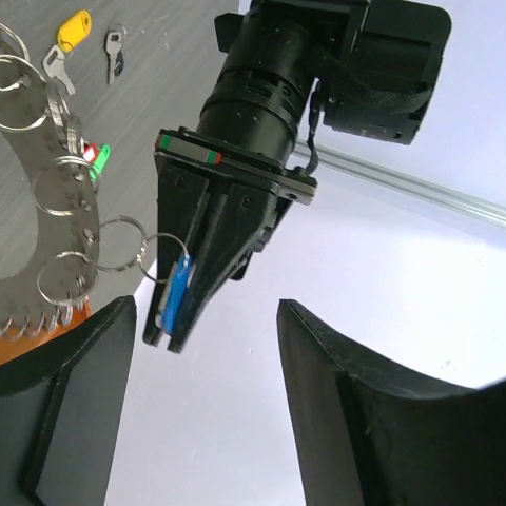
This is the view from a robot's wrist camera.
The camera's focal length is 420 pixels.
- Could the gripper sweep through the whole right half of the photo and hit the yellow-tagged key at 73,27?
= no
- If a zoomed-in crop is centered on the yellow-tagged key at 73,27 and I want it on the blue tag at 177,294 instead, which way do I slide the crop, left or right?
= right
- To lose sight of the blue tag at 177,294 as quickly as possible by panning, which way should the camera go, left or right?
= right
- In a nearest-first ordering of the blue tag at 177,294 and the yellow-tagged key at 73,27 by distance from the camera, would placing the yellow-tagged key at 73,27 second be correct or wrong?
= correct
